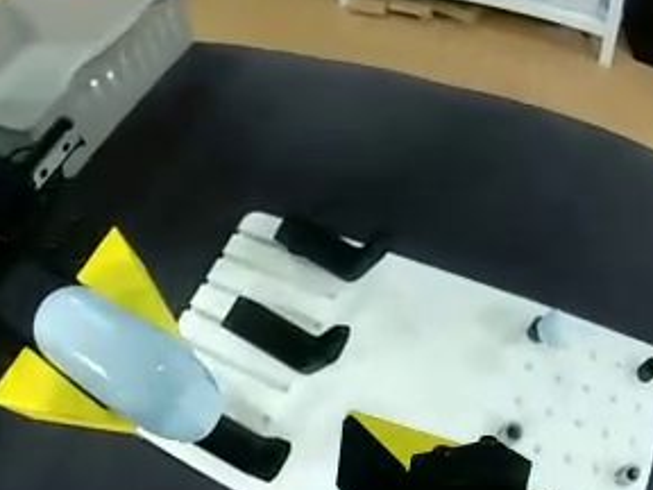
- Say how far the spot at pixel <447, 314> is from the earbud case located at <130, 366>.
- 0.199 m
- Give the depth of the earbud case located at <130, 366> relative to the camera.
- 0.104 m
- Work out whether the spot at pixel <504, 51> or the spot at pixel <157, 189> is the more distant one.
- the spot at pixel <504, 51>
- How far from the spot at pixel <184, 472> is the spot at pixel <157, 189>?
- 0.211 m
- Range to the spot at pixel <323, 12>?
- 1.884 m
- depth of the spot at pixel <205, 37>
- 1.862 m
- The spot at pixel <184, 472> or the spot at pixel <422, 275>: which one is farther away from the camera?
- the spot at pixel <422, 275>
